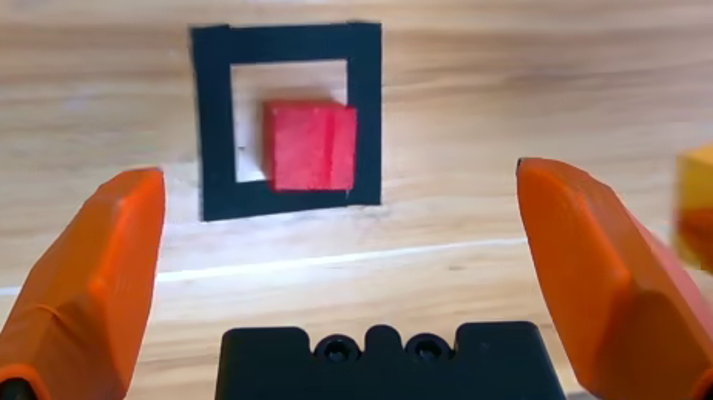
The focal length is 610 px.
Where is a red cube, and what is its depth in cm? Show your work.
Location: (310, 135)
Edge pixels: (310, 101), (310, 190)
Apparent size = 190 - 101 = 89 px
Physical size: about 4.3 cm
Distance = focal length * physical size / apparent size = 610 * 4.3 / 89 = 29.5 cm
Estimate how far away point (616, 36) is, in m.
0.361
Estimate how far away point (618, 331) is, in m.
0.097
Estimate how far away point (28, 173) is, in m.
0.306
